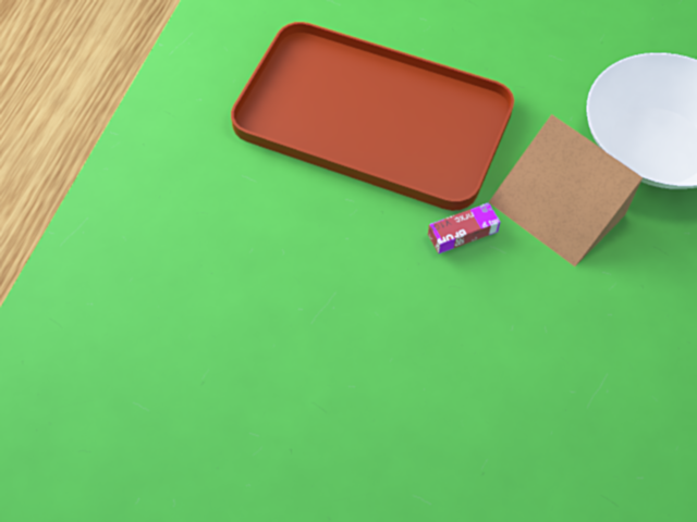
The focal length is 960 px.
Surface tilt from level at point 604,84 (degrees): 61 degrees
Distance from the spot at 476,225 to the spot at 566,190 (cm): 9.6 centimeters
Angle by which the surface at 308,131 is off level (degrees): 0 degrees
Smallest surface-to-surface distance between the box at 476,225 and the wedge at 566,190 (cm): 1.2 centimeters
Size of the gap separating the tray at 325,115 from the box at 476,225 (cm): 1.4 centimeters
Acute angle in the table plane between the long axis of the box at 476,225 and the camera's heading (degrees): 67 degrees
